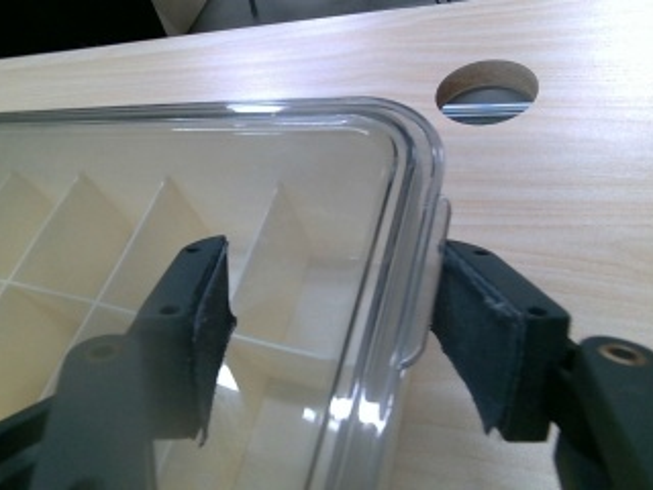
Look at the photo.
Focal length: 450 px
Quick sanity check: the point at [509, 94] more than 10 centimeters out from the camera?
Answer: Yep.
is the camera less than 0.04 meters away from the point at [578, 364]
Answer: Nope.
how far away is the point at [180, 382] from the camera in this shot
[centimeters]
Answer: Approximately 7.0 centimeters.
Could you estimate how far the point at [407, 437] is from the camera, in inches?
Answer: Approximately 6.3 inches.
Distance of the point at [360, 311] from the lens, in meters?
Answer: Approximately 0.083 meters.
